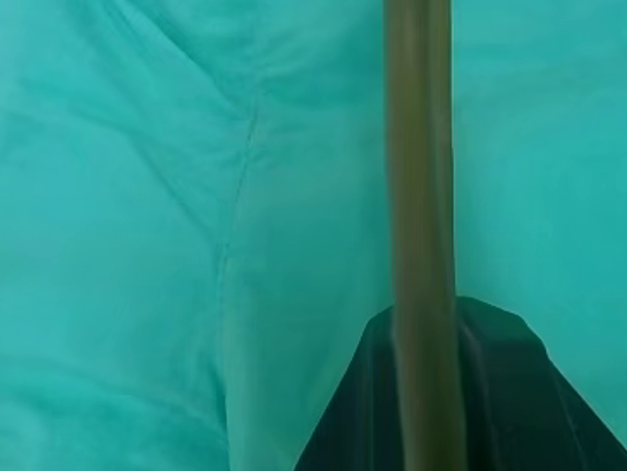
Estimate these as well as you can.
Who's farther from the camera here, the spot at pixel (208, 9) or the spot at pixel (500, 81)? spot at pixel (208, 9)
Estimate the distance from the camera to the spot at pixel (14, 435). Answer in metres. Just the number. 0.144
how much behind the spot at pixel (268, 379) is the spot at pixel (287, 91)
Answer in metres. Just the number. 0.024
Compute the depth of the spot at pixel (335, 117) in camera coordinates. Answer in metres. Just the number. 0.147
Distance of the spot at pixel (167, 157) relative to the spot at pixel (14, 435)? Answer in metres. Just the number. 0.066
